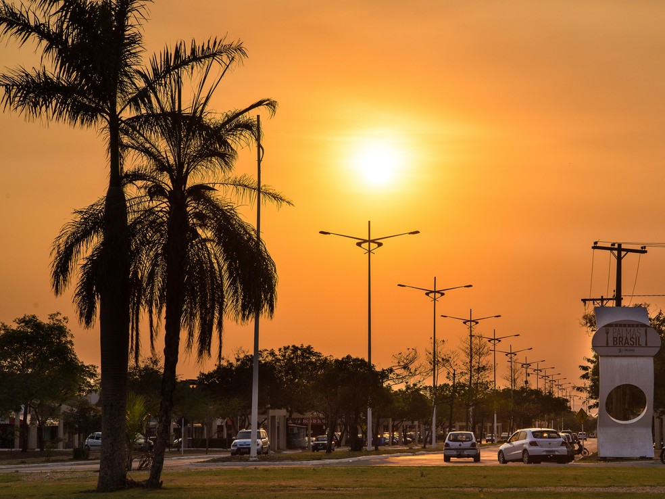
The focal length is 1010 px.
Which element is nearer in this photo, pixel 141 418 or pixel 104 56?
pixel 104 56

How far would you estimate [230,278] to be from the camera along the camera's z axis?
2486 cm

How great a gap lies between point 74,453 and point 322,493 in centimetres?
3911

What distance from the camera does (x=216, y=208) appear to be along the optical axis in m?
24.8

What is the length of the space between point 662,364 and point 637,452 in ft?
80.4

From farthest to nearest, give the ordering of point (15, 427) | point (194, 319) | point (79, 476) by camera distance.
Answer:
point (15, 427), point (79, 476), point (194, 319)

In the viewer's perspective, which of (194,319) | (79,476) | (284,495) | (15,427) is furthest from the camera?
(15,427)

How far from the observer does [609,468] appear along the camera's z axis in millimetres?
35906

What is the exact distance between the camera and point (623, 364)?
4881 centimetres

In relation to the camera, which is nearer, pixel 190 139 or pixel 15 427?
pixel 190 139

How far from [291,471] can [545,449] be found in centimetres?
1520

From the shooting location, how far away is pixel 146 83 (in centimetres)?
2453

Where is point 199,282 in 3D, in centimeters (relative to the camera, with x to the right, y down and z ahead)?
(-324, 82, 2455)

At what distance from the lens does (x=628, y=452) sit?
158 feet

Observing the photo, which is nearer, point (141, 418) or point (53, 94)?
point (53, 94)

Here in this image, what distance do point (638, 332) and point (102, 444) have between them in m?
31.7

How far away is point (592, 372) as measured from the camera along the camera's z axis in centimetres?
7769

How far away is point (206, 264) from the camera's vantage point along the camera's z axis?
971 inches

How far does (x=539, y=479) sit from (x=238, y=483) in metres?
8.41

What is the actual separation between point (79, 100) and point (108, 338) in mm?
5771

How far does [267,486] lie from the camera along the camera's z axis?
24625mm

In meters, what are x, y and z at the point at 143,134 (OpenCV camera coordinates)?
(-4.66, -2.84, 24.80)

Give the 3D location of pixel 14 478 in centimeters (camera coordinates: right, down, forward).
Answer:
(-1027, 739, 3250)
